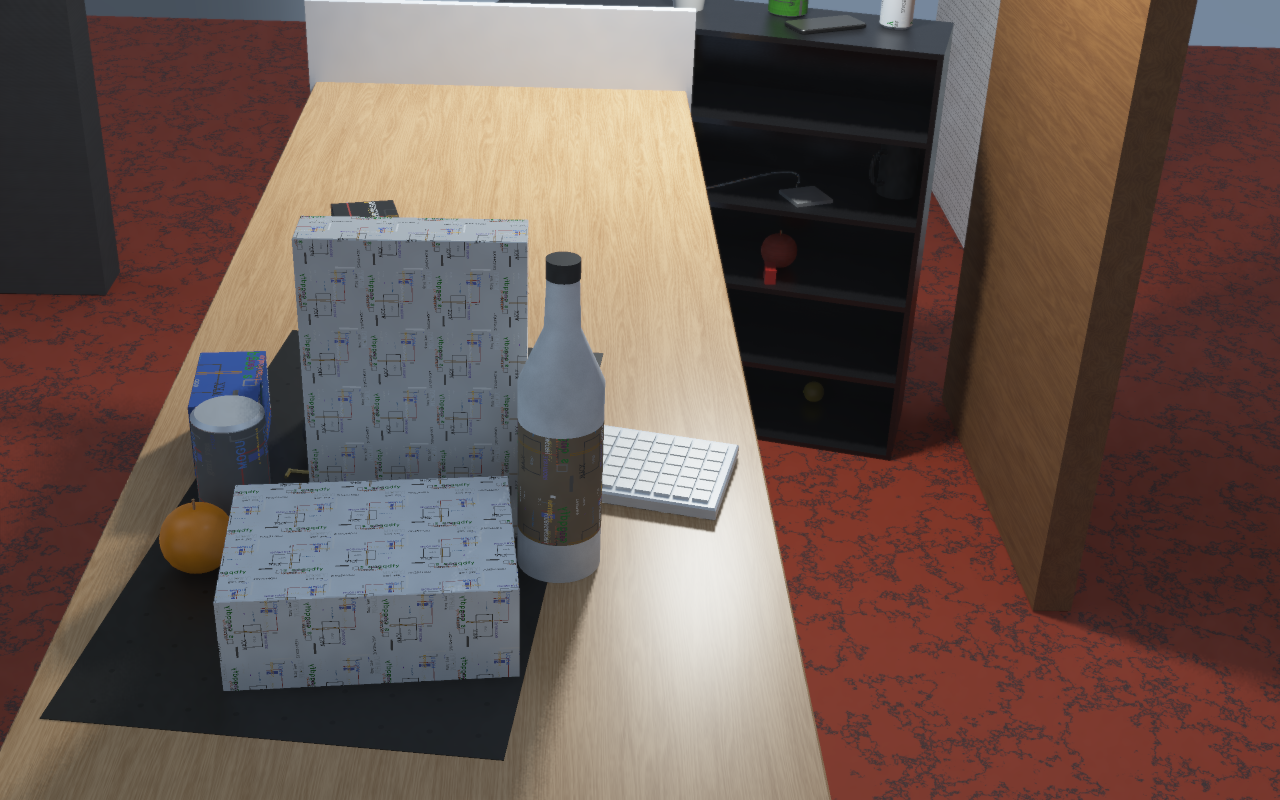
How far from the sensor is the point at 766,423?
127.19 inches

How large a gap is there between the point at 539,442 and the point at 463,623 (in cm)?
17.6

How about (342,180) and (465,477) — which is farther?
(342,180)

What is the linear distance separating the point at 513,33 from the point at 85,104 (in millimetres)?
1315

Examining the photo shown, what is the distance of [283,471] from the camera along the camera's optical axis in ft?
5.14

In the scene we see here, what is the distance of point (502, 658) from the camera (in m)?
1.29

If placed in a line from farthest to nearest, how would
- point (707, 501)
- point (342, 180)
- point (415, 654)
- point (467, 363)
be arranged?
point (342, 180) > point (707, 501) > point (467, 363) > point (415, 654)

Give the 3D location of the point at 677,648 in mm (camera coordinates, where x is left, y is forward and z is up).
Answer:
(-32, 1340, -212)

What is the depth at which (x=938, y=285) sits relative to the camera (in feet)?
12.79

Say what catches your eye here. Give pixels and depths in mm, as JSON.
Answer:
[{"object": "bottle", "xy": [560, 438], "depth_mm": 1344}]

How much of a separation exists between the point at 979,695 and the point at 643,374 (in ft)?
3.38

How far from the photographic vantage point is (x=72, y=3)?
338.1cm

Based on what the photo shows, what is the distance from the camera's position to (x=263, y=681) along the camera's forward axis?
126.6 centimetres

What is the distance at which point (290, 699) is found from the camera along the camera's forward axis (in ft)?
4.14

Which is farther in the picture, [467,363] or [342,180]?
[342,180]

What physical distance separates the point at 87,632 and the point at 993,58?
2196mm

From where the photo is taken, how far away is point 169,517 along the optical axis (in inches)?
54.67

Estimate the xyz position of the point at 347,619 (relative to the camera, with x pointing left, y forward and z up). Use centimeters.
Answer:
(23.2, 124.8, -17.4)
